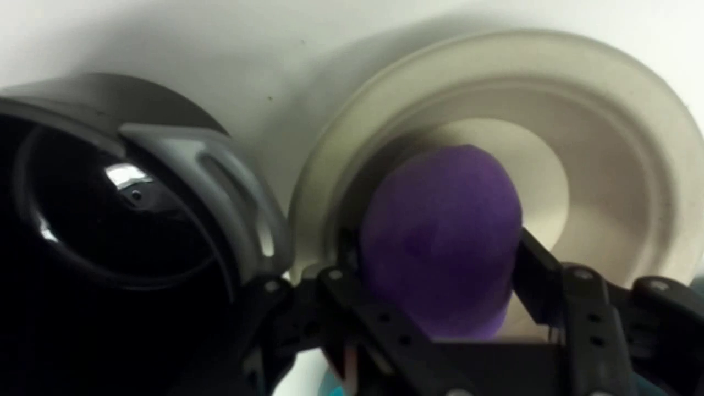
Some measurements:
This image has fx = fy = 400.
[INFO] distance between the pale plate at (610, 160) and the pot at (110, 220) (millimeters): 221
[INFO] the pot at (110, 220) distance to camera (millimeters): 188
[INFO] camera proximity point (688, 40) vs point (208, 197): point (208, 197)
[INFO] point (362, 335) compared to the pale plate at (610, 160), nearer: point (362, 335)
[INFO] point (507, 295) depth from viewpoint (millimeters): 148
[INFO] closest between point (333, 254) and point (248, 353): point (248, 353)
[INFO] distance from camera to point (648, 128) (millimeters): 147
